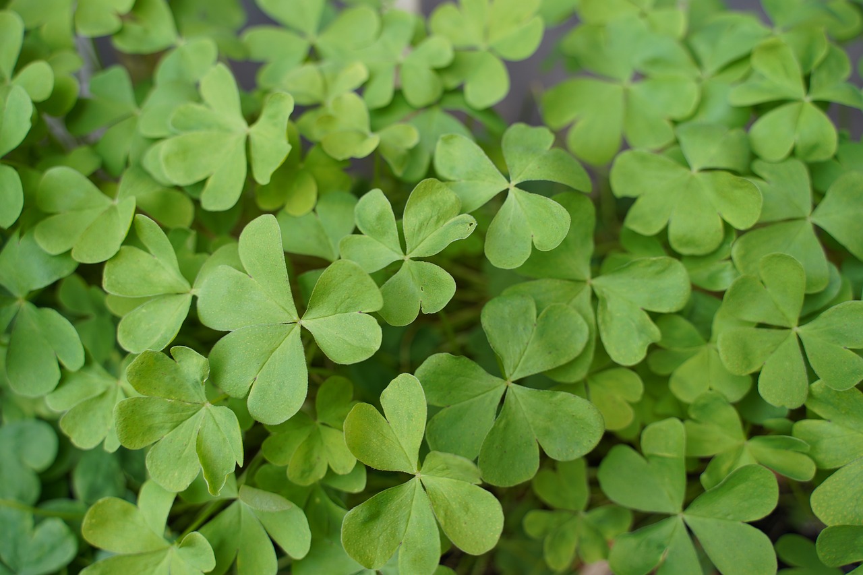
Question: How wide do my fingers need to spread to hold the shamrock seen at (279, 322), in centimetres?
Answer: Maybe 2.1 cm.

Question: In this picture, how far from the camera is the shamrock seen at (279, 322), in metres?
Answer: Roughly 0.096 m from the viewpoint.

